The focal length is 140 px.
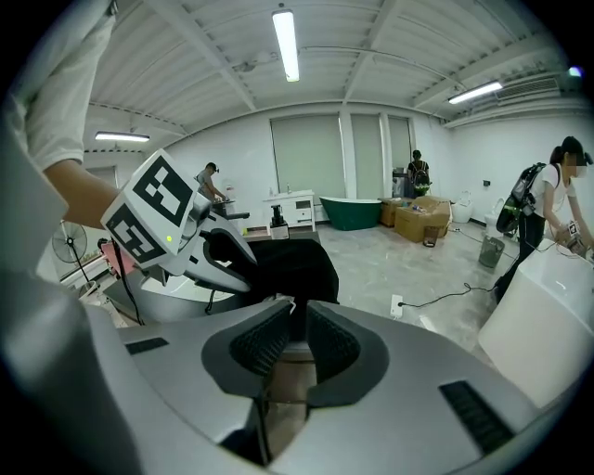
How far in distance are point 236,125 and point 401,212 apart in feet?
13.095

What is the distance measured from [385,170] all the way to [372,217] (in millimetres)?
1333

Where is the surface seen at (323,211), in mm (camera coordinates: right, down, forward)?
(583, -463, 3206)

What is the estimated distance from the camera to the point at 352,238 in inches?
91.48

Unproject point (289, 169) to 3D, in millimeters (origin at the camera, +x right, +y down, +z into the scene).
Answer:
(-210, -1449, 3091)

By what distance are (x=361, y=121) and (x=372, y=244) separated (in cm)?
283.5

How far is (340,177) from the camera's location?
308.9cm

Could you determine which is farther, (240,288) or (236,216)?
(236,216)

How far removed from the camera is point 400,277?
4.119 ft

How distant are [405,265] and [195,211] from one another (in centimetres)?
193.7

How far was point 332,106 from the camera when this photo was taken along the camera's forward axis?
2494 millimetres

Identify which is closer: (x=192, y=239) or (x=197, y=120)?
(x=192, y=239)

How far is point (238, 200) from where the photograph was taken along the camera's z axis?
128.47 inches

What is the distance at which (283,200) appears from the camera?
2697 mm

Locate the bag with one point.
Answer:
[303,265]

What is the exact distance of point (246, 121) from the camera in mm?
2698

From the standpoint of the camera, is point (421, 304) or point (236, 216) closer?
point (236, 216)

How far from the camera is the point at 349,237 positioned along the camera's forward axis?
7.962 ft
